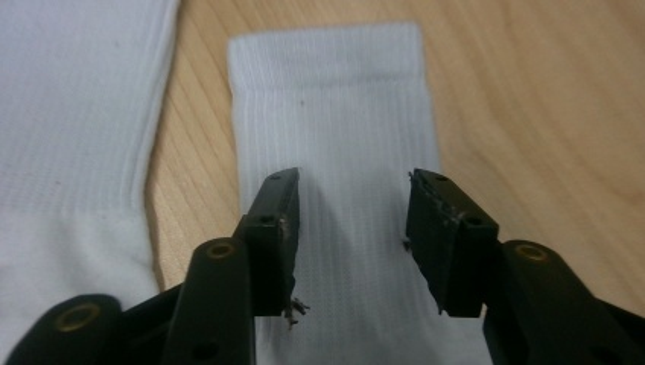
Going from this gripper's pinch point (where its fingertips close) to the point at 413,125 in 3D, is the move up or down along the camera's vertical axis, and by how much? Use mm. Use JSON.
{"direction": "up", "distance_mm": 27}

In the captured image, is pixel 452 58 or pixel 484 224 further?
pixel 452 58

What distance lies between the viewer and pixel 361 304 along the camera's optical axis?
110 mm

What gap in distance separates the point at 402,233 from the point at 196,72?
0.095m

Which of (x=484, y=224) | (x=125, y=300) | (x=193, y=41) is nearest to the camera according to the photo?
(x=484, y=224)

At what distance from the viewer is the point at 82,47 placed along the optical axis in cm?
11.8

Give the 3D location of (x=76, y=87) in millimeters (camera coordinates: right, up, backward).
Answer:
(-86, 33, -115)

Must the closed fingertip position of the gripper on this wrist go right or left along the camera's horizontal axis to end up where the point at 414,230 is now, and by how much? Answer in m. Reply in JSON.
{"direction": "right", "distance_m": 0.019}

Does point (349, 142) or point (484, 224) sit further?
point (349, 142)

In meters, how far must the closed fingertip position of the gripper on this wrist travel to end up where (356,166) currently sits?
0.014

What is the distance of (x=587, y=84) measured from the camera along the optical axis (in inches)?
5.16

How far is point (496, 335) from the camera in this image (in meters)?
0.064

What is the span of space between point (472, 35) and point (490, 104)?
0.097ft

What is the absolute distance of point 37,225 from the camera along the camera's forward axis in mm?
106

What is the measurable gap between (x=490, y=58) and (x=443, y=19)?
0.025 meters

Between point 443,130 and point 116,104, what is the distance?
0.118m

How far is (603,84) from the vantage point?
132mm

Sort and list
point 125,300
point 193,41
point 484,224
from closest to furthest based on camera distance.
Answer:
point 484,224 → point 125,300 → point 193,41

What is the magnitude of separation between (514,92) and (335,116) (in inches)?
2.82

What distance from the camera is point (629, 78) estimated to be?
0.435 ft

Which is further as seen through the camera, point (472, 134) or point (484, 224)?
point (472, 134)

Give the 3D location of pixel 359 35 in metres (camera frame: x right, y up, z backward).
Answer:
(0.015, 0.057, -0.128)

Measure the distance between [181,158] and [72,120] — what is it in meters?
0.039

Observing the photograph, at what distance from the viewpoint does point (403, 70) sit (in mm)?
127

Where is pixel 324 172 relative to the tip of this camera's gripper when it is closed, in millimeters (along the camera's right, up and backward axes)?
(-8, 10, -5)

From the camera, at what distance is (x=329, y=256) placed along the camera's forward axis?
0.369 ft

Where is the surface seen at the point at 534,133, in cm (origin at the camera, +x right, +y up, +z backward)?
(8.1, 1.9, -12.6)
